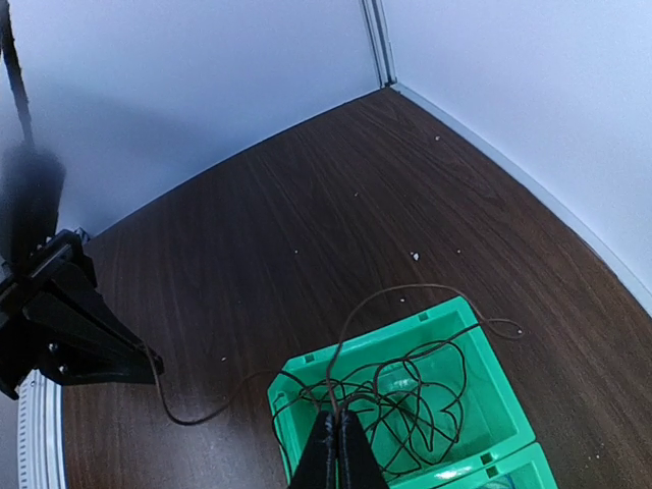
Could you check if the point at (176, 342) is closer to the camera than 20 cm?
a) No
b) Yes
a
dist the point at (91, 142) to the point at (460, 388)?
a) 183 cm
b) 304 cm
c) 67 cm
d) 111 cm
c
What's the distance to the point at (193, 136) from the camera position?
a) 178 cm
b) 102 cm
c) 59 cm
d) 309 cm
c
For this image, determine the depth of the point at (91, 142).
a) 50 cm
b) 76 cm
a
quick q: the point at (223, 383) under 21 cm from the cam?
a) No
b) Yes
a
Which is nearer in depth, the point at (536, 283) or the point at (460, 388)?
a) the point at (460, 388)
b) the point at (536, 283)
a
